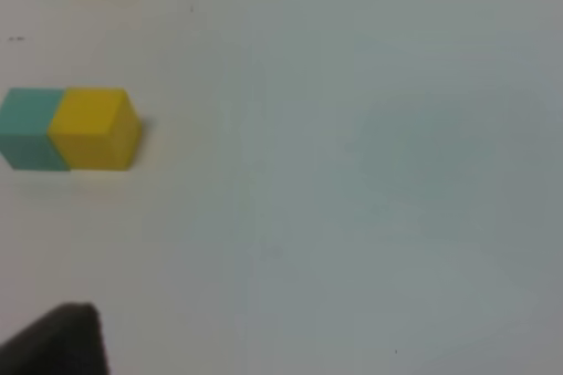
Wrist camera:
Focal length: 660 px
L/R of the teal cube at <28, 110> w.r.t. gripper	left
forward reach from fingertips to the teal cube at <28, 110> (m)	0.320
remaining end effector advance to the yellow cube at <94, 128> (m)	0.304
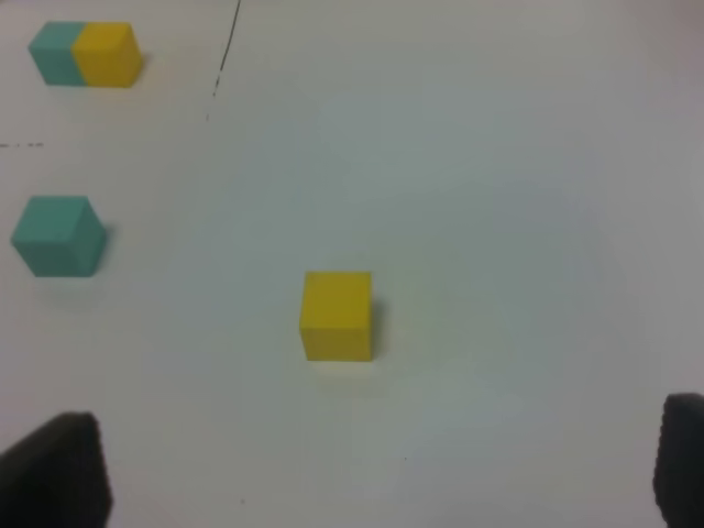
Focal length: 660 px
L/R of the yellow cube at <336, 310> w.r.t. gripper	left
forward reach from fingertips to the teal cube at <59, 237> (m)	0.310
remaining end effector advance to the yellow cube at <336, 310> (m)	0.248
